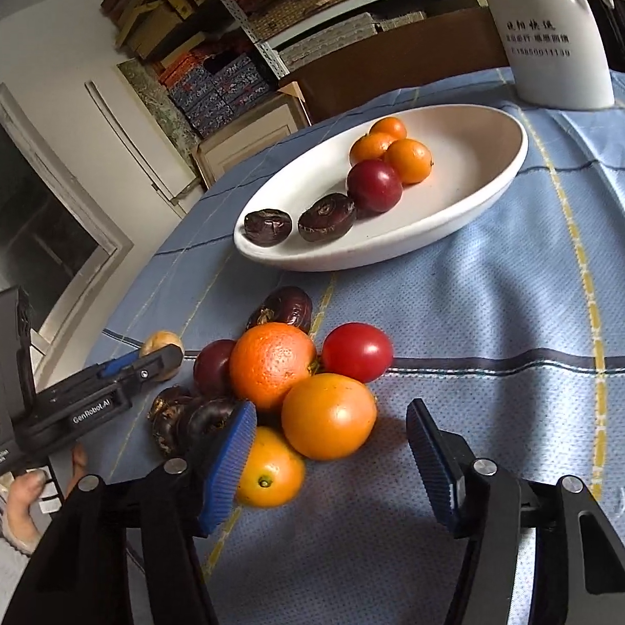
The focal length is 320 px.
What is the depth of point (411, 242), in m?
0.156
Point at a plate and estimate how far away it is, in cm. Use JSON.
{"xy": [477, 145], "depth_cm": 22.2}
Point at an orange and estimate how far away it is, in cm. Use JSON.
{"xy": [328, 411], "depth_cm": 11.6}
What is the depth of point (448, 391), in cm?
12.9
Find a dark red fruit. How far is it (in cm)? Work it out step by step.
Position in the image: (357, 351)
Edges: (324, 340), (391, 362)
Apparent span = sqrt((391 - 324)^2 + (362 - 340)^2) = 71 px
Actual span: about 3.2 cm
Depth = focal length * actual span / apparent span = 320 * 3.2 / 71 = 14.4 cm
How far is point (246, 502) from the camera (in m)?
0.113
